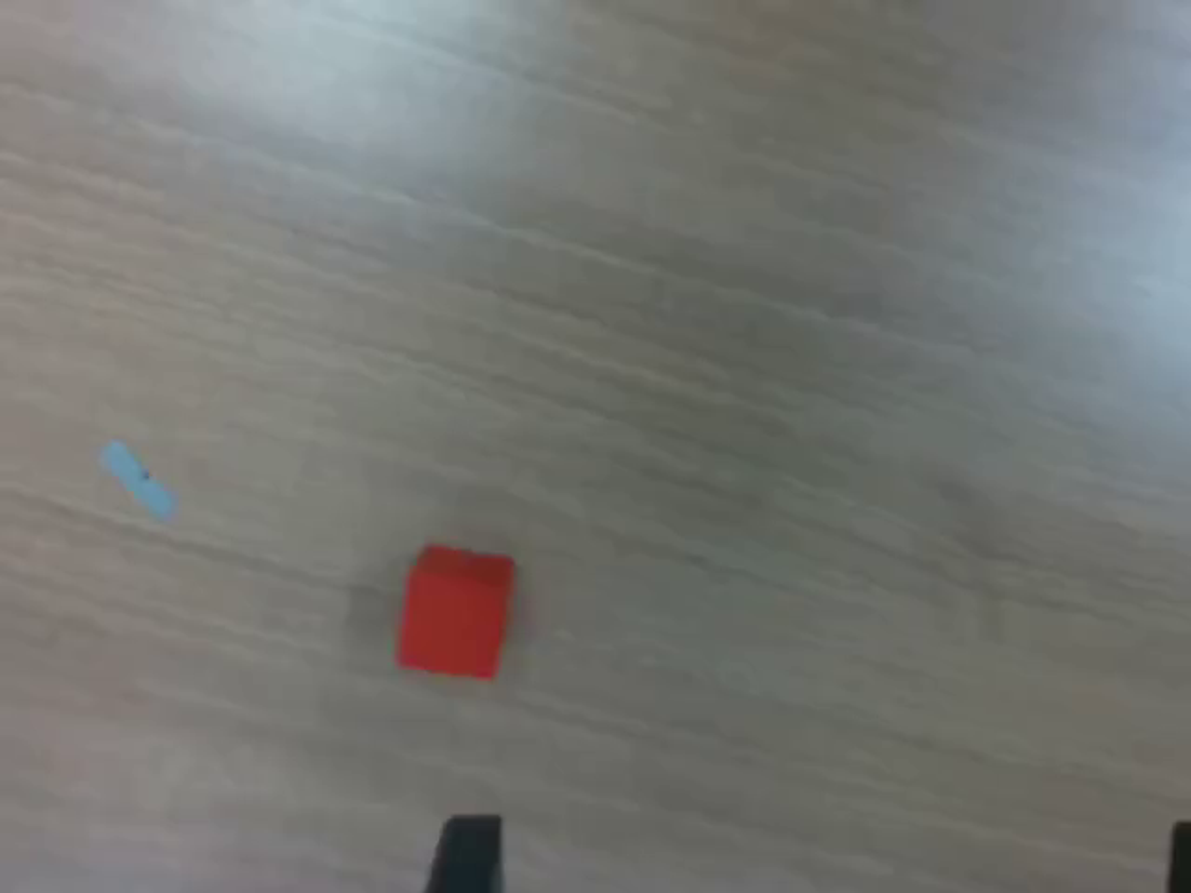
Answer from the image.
Quick one: is the red cube at x=456, y=590 under 3.8 centimetres wide?
Answer: yes
Camera distance of the red cube at x=456, y=590, in centimetres? Round it. Write numbers in words.
Answer: twenty-eight centimetres
